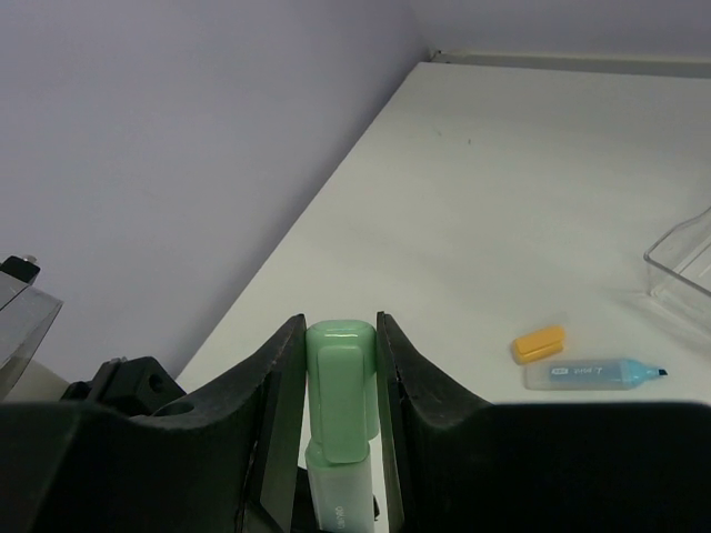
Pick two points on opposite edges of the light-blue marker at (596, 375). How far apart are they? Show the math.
Physical span ≈ 2.3 cm
Edges: (596, 360), (596, 389)
Apparent span = 389 − 360 = 29 px
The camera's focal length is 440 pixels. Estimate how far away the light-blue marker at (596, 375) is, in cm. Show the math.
Depth = focal length × physical span ÷ apparent span = 440 × 2.3 ÷ 29 = 34.9 cm
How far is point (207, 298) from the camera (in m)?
0.629
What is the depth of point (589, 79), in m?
0.533
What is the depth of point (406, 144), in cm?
62.7
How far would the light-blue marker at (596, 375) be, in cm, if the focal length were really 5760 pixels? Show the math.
Depth = focal length × physical span ÷ apparent span = 5760 × 2.3 ÷ 29 = 456.8 cm
